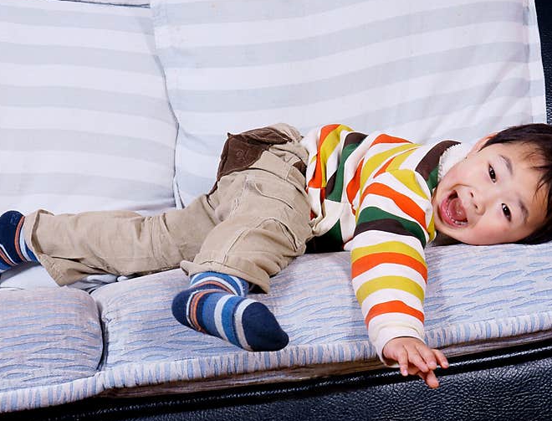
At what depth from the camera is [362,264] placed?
3.31 feet

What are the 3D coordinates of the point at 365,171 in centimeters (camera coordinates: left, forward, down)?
(-14, 124, -6)

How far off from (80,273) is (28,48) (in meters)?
0.47

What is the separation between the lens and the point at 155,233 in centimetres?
134

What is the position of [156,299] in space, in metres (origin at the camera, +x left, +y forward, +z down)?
(0.16, 1.07, 0.12)

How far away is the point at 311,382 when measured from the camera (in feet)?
3.55

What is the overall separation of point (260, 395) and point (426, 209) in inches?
13.9

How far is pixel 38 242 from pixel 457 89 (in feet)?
2.76

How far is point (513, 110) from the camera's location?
5.03 ft

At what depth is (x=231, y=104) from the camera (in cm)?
150

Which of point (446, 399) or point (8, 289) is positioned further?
point (8, 289)

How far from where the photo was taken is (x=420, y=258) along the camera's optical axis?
3.34 feet

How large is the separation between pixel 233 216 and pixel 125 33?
0.60m

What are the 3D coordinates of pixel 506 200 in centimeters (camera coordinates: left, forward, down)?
(-34, 114, -1)

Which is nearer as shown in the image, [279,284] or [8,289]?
[279,284]

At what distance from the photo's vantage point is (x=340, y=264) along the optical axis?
1.13 m

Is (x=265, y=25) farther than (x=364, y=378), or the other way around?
(x=265, y=25)

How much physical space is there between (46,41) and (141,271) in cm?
52

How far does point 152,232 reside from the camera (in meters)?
1.34

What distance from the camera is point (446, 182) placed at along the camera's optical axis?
120cm

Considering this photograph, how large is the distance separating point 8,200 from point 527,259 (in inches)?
36.5
